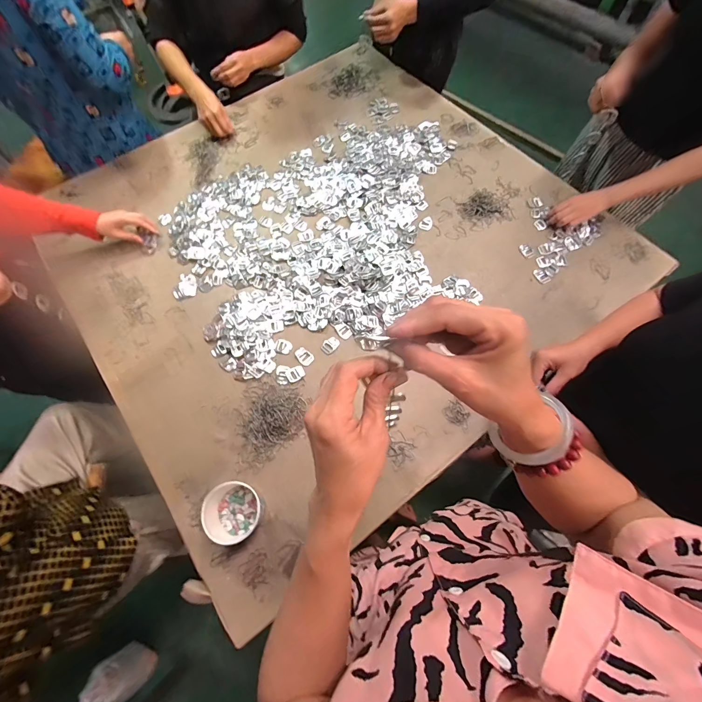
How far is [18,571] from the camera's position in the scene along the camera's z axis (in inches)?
19.10

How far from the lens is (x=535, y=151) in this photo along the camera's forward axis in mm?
1597

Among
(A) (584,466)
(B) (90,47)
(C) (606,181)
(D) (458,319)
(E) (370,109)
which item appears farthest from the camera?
(E) (370,109)

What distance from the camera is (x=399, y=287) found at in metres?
0.756

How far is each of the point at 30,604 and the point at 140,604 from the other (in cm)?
91.9

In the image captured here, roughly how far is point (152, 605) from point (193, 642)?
241 millimetres

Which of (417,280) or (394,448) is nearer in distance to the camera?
(394,448)

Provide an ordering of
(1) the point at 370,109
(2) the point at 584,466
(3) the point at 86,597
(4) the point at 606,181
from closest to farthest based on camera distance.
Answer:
(2) the point at 584,466, (3) the point at 86,597, (4) the point at 606,181, (1) the point at 370,109

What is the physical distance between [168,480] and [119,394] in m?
0.224

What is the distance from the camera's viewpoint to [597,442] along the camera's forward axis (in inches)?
19.76

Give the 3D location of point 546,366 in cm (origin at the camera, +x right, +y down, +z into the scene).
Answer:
(32.1, 2.6, 54.0)

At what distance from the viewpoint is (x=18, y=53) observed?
2.335 feet

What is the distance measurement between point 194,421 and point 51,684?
937 mm

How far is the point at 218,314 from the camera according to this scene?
76.7 centimetres

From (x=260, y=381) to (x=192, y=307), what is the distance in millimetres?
257

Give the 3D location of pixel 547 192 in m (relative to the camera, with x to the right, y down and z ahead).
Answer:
(0.530, -0.426, 0.884)

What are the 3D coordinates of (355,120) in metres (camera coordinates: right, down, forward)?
(0.015, -0.703, 1.000)

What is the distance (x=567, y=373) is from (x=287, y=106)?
1108 millimetres

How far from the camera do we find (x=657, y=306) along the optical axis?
557 mm

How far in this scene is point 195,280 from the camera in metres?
0.801

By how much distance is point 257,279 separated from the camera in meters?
0.797

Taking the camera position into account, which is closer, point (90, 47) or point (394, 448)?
point (394, 448)
